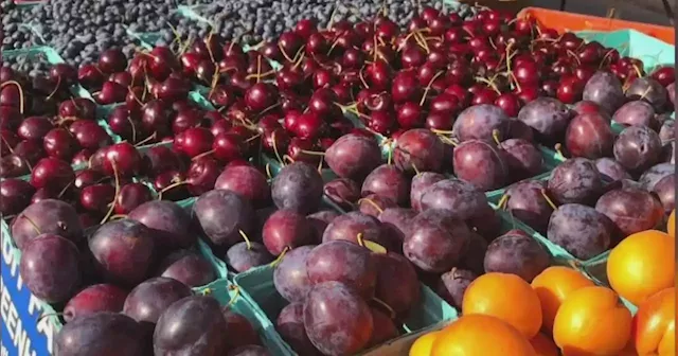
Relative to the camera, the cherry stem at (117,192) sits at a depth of eight hundred sixteen millimetres.
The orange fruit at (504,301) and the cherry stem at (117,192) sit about three hundred four millimetres from each other.
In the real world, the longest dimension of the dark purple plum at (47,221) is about forty-four millimetres.
